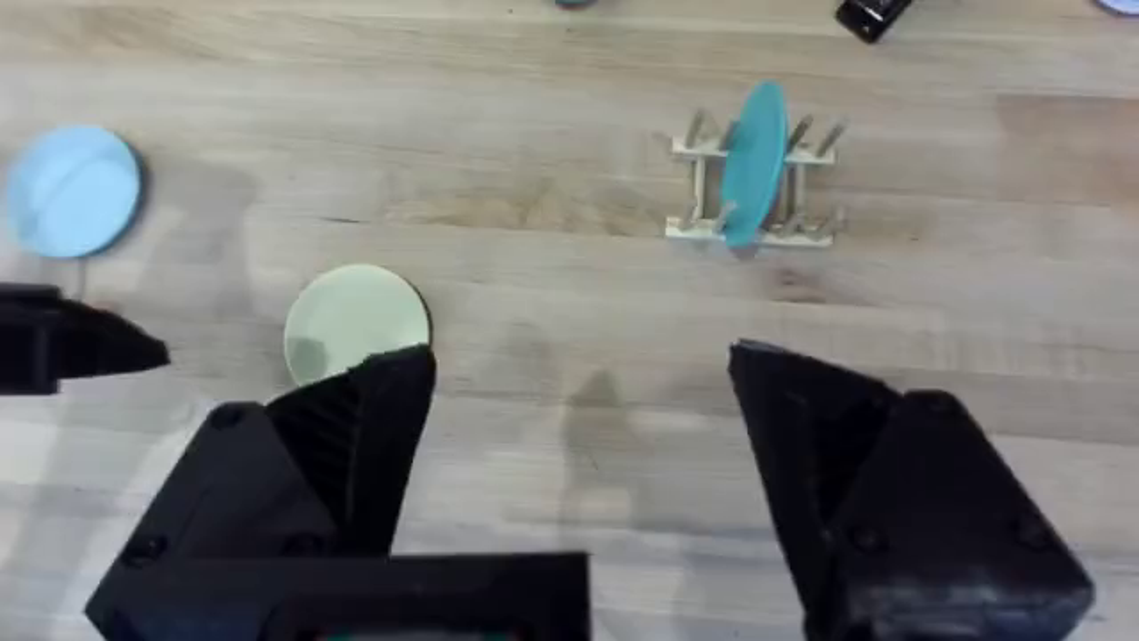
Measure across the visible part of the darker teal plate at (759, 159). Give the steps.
Physical size: about 11.2 cm
Opposite edges: (738, 247), (771, 81)
Size in the image = sqrt((771 - 738)^2 + (247 - 81)^2) = 169 px
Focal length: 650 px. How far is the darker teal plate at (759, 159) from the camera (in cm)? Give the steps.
Depth = focal length * physical size / size in the image = 650 * 11.2 / 169 = 43.1 cm
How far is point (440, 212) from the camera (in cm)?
53.1
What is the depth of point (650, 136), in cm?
53.3
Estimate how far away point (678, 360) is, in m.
0.503
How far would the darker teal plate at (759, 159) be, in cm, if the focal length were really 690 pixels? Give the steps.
Depth = focal length * physical size / size in the image = 690 * 11.2 / 169 = 45.7 cm
